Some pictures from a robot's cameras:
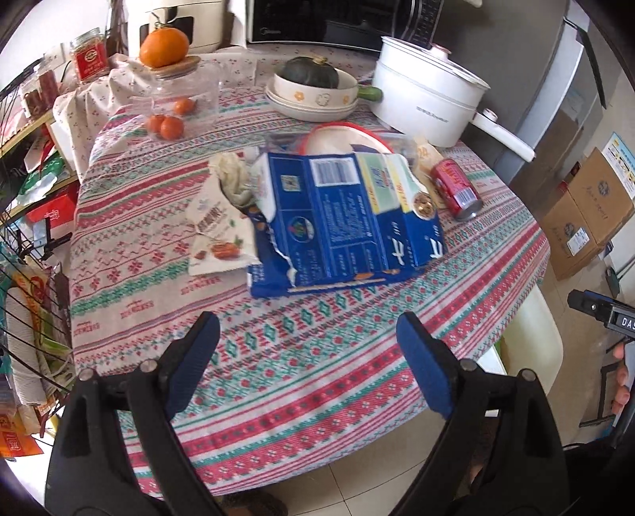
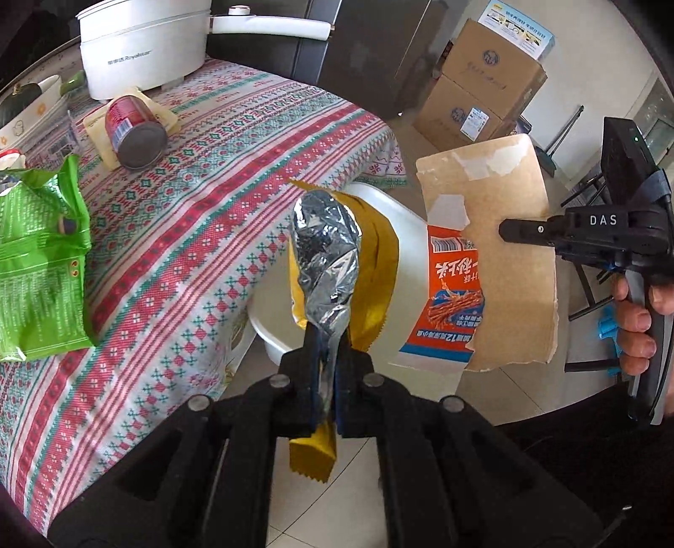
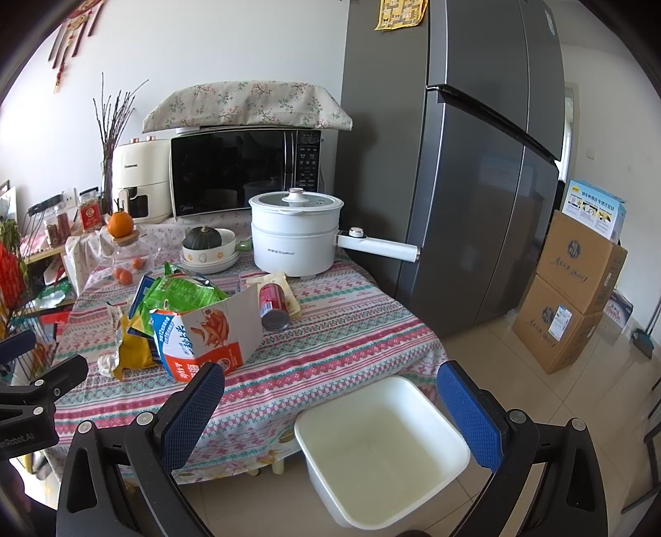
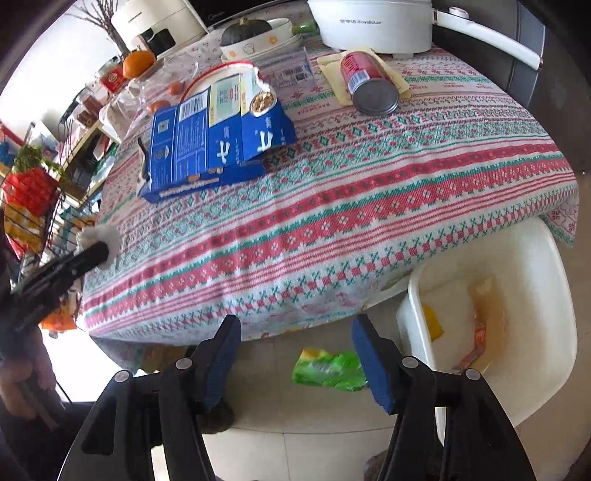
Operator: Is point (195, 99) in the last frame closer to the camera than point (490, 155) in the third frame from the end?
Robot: Nope
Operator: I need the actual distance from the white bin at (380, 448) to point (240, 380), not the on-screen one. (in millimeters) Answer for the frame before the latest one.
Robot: 343
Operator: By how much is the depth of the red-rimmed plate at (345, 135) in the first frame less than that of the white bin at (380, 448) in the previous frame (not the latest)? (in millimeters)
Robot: 211
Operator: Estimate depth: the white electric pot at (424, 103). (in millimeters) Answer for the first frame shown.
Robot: 329
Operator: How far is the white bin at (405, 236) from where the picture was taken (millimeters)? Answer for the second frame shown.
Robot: 328
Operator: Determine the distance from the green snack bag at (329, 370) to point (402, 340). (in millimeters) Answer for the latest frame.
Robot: 150
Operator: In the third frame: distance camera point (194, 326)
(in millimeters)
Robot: 284
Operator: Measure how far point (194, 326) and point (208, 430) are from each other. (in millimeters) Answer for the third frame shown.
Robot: 139
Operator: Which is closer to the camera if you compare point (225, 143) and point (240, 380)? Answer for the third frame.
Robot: point (240, 380)
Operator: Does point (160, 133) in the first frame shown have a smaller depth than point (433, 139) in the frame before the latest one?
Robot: Yep
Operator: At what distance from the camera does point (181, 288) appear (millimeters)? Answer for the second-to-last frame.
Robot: 386
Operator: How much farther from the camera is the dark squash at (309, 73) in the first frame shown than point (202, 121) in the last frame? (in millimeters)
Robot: 107
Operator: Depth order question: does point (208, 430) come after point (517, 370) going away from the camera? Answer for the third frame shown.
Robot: Nope
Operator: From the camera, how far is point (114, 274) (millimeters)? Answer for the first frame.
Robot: 198
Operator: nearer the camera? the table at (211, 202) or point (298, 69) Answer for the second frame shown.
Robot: table at (211, 202)
